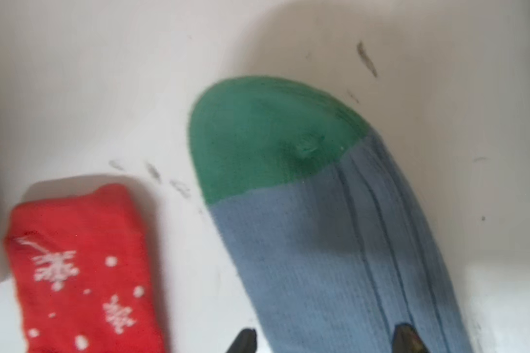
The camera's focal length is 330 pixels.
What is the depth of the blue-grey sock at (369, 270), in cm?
12.2
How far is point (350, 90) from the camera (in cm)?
11.8
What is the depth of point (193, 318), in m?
0.14
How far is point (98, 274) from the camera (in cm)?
14.2
